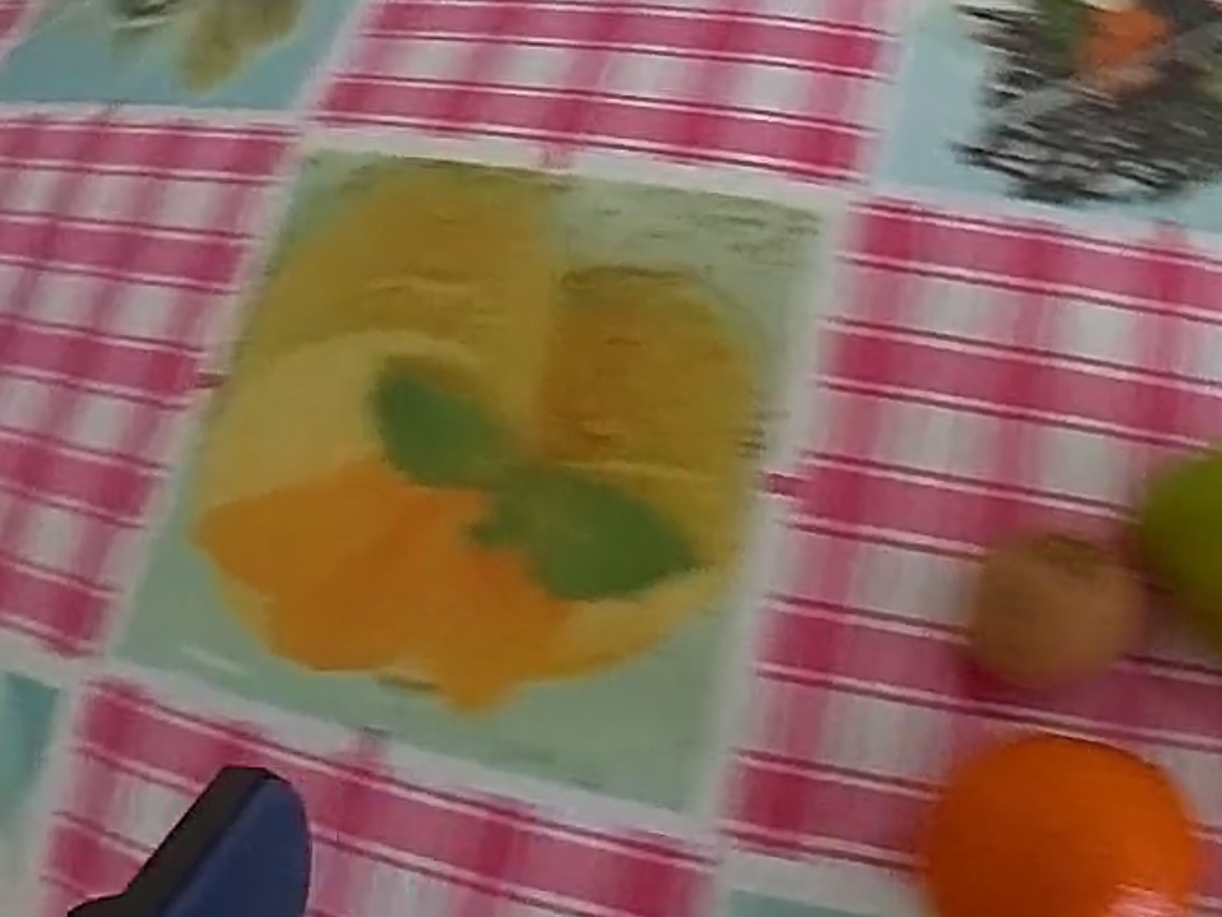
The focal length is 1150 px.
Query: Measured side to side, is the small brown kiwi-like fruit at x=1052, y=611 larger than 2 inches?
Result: no
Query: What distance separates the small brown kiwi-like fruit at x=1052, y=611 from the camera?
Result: 164 millimetres
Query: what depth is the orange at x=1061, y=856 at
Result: 138 millimetres
